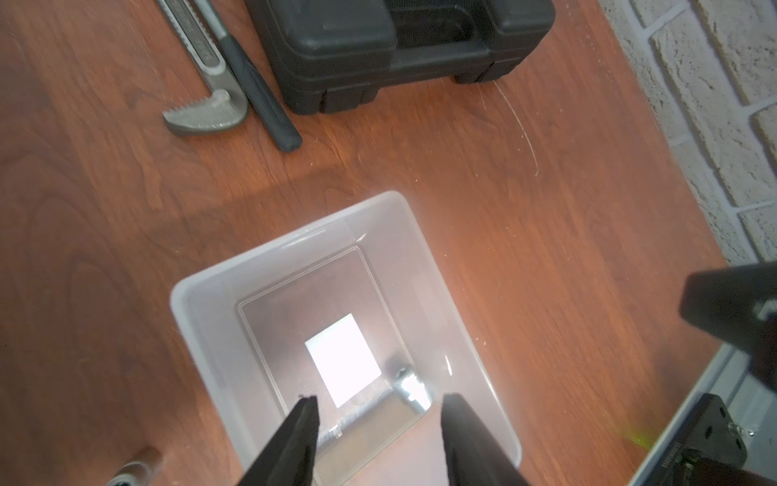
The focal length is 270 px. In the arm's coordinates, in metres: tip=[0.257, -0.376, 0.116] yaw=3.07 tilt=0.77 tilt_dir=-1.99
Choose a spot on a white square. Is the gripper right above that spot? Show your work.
White square: at (341, 358)
Spot straight below the gripper: (338, 362)
Gap right in the image ~ 0.003 m
Gap up in the image ~ 0.003 m
Image right, in the arm's axes = (cos(yaw), sin(yaw)) = (cos(3.07), sin(3.07)) = (-0.997, 0.072)
Image up, in the arm's axes = (-sin(yaw), cos(yaw)) = (-0.072, -0.997)
Move = gap right * image right + gap up * image up = 0.003 * (-0.997, 0.072) + 0.003 * (-0.072, -0.997) = (-0.003, -0.003) m
Target = tip + move = (0.257, -0.376) + (-0.003, -0.003) = (0.254, -0.379) m
Distance to move = sqrt((-0.003)**2 + (-0.003)**2) = 0.004 m
Lined up (within 0.02 m)? 0.004 < 0.02, so yes
